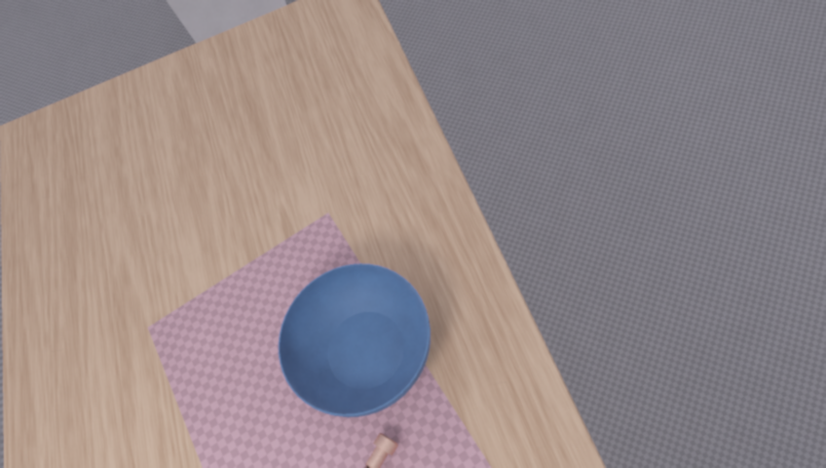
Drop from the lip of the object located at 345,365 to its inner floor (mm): 56
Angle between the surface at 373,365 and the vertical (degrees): 90
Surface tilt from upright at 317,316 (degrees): 46
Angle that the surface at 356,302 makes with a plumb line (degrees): 56
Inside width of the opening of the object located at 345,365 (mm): 170
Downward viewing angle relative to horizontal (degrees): 61
